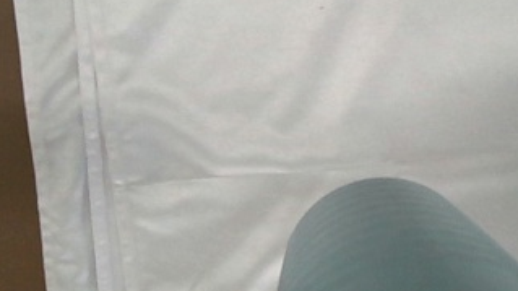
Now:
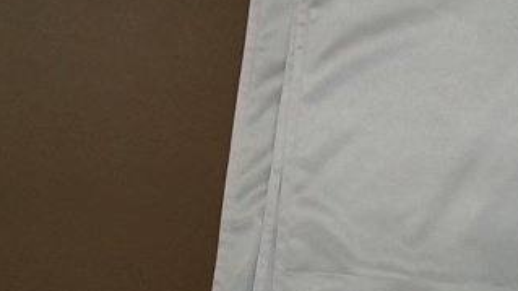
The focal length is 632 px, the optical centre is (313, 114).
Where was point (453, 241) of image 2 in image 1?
[338, 116]
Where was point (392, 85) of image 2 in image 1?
out of view
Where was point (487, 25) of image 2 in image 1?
out of view
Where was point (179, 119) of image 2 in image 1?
out of view
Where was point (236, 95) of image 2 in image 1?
out of view
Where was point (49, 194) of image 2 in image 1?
out of view
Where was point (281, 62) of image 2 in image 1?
out of view
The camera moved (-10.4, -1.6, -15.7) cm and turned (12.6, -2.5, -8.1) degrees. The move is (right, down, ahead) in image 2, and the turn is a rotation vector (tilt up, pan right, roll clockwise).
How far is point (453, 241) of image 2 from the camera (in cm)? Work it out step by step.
Match in image 1: (338, 116)
Lens distortion: small
With the camera's turn undone = (338, 116) rotated by (-12.6, 2.5, 8.1) degrees = (356, 263)
Shift in x = 356 - 453 = -97 px
Pixels from centre = 356 - 313 = 43 px
Depth = (focal length * move right - pixels from centre * move ahead) / shift = (632 * (-10.4) - 43 * (-15.7)) / (-97) = (-6572.8 - (-675.1)) / (-97) = -5897.7 / (-97) = 60.8 cm
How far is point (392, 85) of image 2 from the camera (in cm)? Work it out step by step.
Match in image 1: out of view, so can't triangulate
Depth ≈ 60.1 cm
